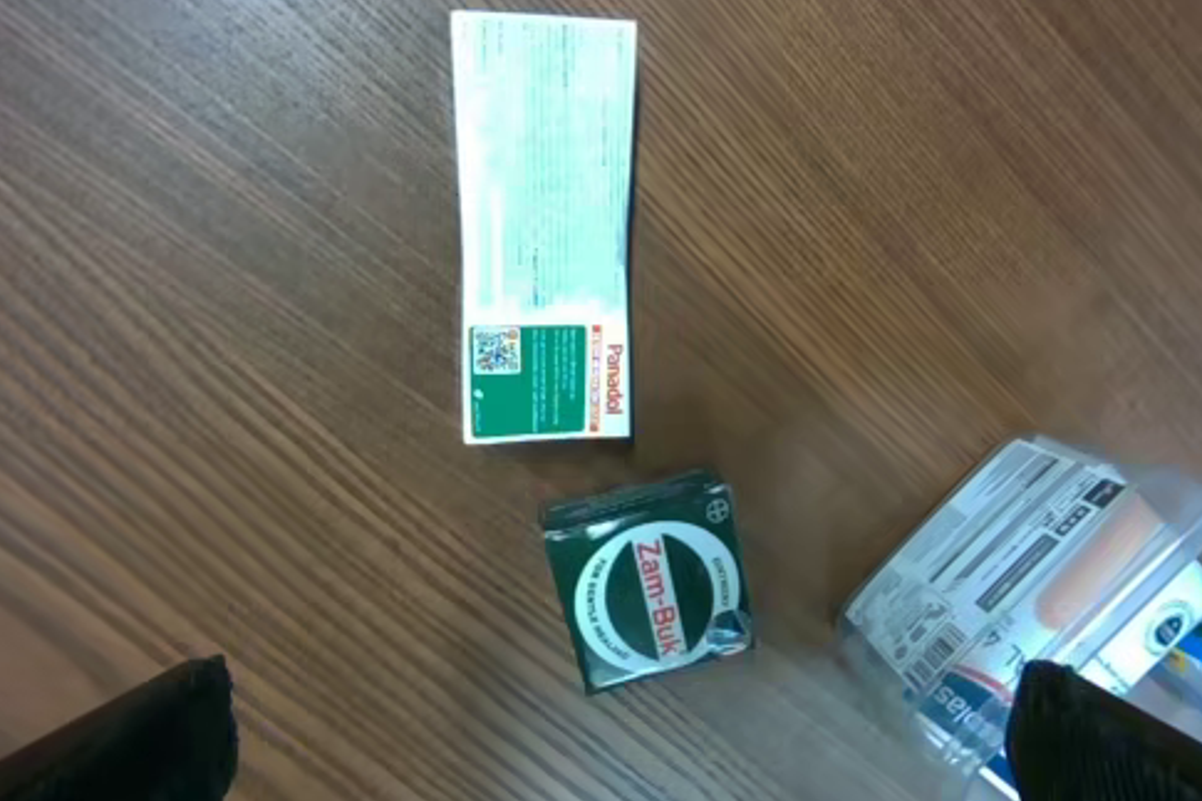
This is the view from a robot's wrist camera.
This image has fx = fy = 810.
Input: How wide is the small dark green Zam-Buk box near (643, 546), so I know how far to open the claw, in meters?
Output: 0.060
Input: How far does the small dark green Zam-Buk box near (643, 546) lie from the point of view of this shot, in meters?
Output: 0.258
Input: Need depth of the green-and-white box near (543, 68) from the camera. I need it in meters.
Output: 0.219
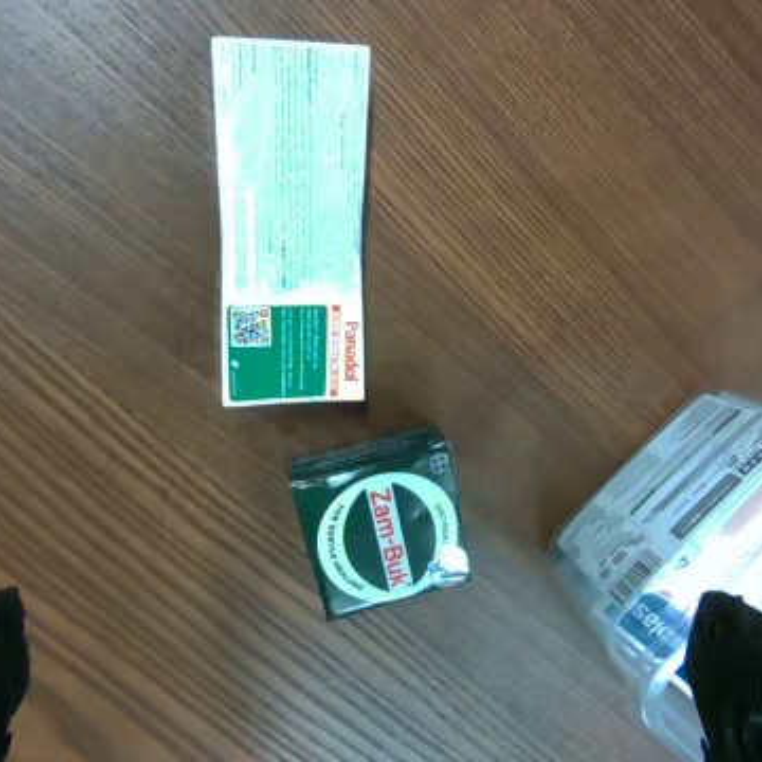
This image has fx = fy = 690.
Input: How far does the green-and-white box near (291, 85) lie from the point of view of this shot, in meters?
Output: 0.219
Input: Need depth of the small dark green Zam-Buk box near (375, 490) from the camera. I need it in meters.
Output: 0.257
